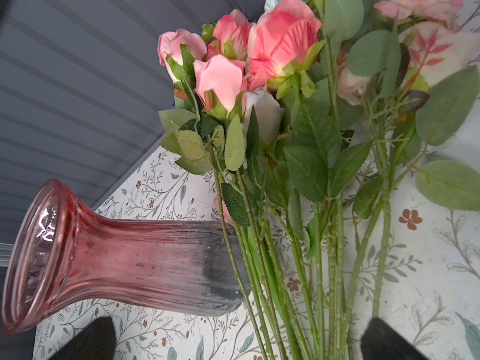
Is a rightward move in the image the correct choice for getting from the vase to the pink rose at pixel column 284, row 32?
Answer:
yes
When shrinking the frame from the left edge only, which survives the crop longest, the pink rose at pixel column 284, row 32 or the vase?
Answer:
the pink rose
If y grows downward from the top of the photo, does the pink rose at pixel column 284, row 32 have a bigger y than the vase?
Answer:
no
